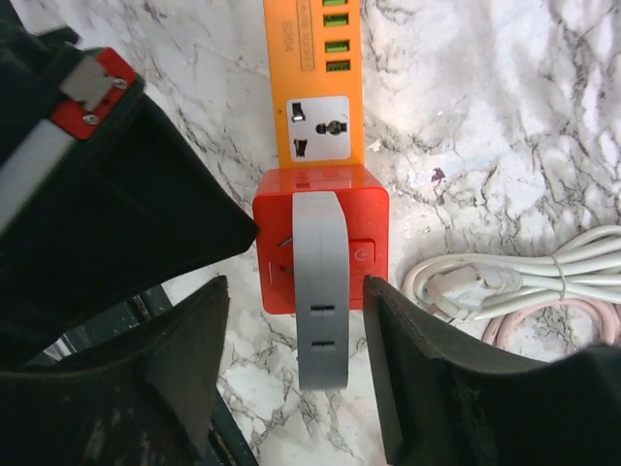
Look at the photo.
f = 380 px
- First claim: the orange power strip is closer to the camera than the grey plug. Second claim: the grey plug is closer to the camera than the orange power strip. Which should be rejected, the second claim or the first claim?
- The first claim
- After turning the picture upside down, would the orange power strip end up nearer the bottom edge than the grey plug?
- Yes
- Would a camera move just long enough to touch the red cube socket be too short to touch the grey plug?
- No
